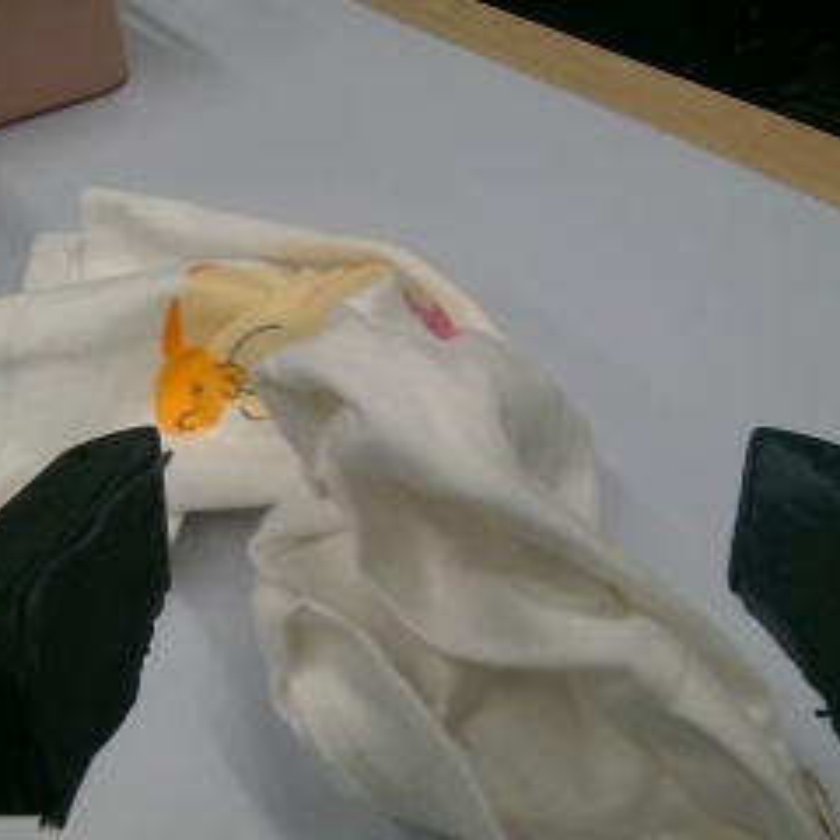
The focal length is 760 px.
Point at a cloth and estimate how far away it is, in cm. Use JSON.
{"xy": [512, 691], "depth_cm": 15.5}
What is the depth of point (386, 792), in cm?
15.4
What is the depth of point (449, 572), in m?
0.148
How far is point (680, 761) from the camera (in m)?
0.130
